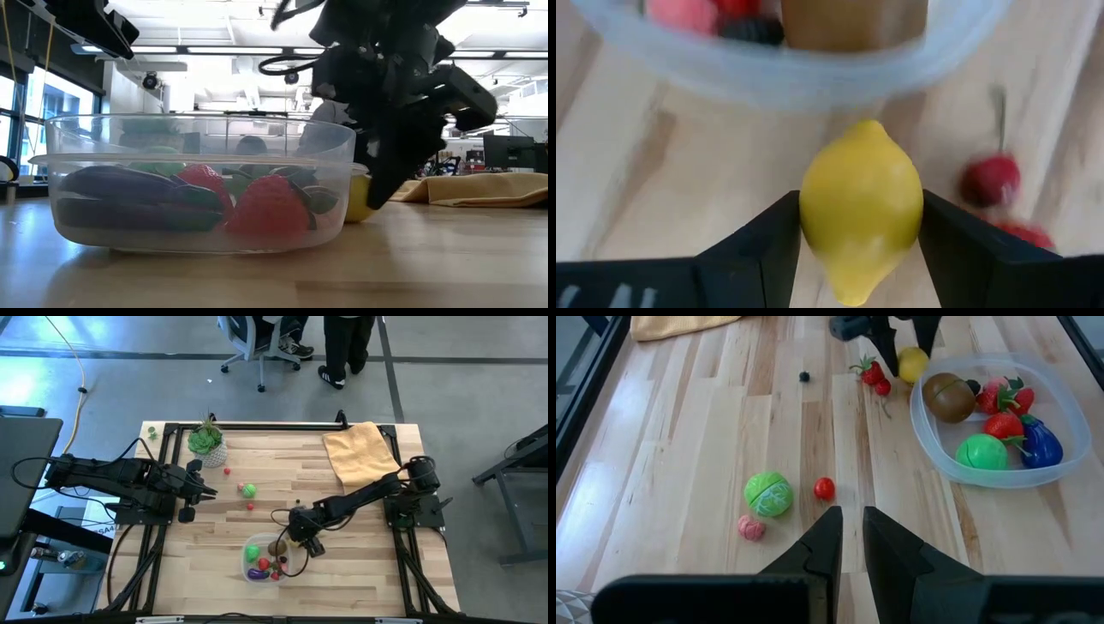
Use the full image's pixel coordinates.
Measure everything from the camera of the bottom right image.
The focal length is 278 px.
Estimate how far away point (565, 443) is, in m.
0.367
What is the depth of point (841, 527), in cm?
8.6
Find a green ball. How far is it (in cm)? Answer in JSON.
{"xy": [981, 452], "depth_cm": 27.8}
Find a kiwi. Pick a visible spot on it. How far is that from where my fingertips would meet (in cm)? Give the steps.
Where the fingertips would meet: pixel (857, 521), depth ~ 11.0 cm
Kiwi: pixel (950, 397), depth ~ 31.4 cm
Forward = object depth - fingertip depth = 31.4 - 11.0 = 20.4 cm
Right of the fingertips ~ 12.3 cm
Down from the fingertips ~ -10.4 cm
Total distance = sqrt(forward**2 + right**2 + down**2) = sqrt(20.4**2 + 12.3**2 + (-10.4)**2) = 26.0 cm
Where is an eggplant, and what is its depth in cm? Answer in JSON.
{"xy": [1042, 444], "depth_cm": 29.2}
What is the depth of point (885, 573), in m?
0.078
